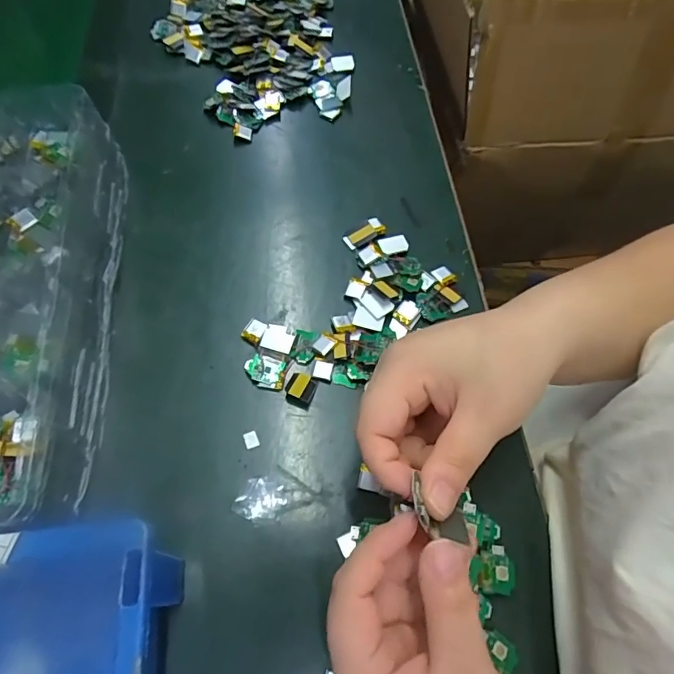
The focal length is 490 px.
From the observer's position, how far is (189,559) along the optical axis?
280 mm

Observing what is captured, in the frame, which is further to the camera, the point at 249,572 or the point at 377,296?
the point at 377,296

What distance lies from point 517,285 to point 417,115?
364 mm

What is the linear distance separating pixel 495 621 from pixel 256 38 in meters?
0.53

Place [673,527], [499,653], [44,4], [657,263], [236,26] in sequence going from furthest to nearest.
[44,4] > [236,26] > [657,263] > [499,653] > [673,527]

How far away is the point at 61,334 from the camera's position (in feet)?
0.96

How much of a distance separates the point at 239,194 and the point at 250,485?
241 mm

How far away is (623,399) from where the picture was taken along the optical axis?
265 mm

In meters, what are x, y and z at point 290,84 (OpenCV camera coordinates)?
(-0.045, -0.245, 0.475)

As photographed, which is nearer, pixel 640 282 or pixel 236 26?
pixel 640 282

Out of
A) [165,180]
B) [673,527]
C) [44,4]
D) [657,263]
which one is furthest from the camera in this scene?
[44,4]

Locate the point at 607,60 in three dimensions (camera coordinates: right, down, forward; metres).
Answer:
(0.258, -0.264, 0.468)

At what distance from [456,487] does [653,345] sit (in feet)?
0.52

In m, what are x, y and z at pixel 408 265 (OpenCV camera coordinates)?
(0.056, -0.056, 0.382)

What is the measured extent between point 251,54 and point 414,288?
30.0 centimetres

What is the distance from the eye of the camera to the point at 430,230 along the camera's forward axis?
41.0 centimetres

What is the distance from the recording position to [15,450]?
0.26 meters

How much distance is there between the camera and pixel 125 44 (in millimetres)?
503

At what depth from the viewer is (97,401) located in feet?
0.99

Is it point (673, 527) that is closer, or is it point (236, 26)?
point (673, 527)

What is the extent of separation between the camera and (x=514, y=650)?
0.27m

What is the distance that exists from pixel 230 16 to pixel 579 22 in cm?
33.9

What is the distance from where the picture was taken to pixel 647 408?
0.24 meters
